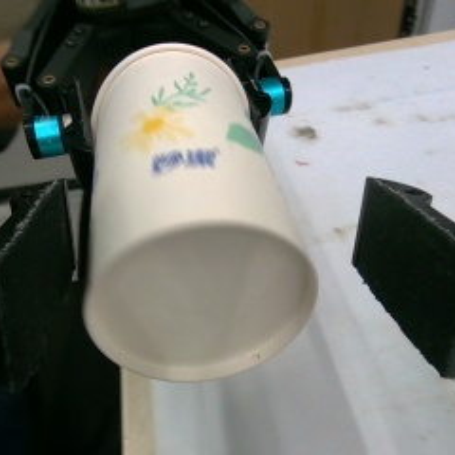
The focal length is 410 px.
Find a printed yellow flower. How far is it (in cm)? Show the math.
Pixel: (160, 122)
Opposite edges: (125, 139), (183, 117)
Span in the image = sqrt((183 - 125)**2 + (139 - 117)**2) = 62 px
Physical span ~ 1.5 cm
Distance from the camera = focal length * physical span / span in the image = 410 * 1.5 / 62 = 9.9 cm
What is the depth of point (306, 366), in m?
0.21
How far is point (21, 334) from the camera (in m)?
0.08
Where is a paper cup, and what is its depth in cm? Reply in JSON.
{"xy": [200, 300], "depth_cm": 8.4}
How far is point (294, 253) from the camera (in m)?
0.08
